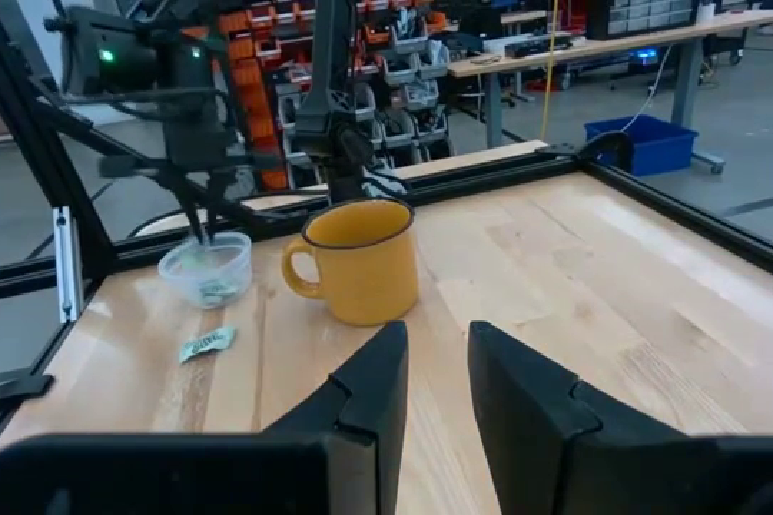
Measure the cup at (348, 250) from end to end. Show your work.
Real size ≈ 12.6 cm
Edges: (345, 203), (353, 323)
Size in pixels = √((353 - 345)² + (323 - 203)²) = 120 px
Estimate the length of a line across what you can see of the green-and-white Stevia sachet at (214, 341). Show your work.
Real size ≈ 5.8 cm
Edges: (179, 357), (235, 333)
Size in pixels = √((235 - 179)² + (357 - 333)²) = 61 px
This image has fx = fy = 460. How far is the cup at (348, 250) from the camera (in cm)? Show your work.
Distance = focal length · real size / size in pixels = 460 · 12.6 / 120 = 48.3 cm
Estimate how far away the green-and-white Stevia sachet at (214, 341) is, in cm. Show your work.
Distance = focal length · real size / size in pixels = 460 · 5.8 / 61 = 43.7 cm
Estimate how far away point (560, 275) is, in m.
0.485
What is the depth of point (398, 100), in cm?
226.0
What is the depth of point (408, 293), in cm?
45.5
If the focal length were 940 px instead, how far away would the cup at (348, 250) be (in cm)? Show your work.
Distance = focal length · real size / size in pixels = 940 · 12.6 / 120 = 98.7 cm
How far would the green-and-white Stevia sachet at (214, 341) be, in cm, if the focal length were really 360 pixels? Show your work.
Distance = focal length · real size / size in pixels = 360 · 5.8 / 61 = 34.2 cm
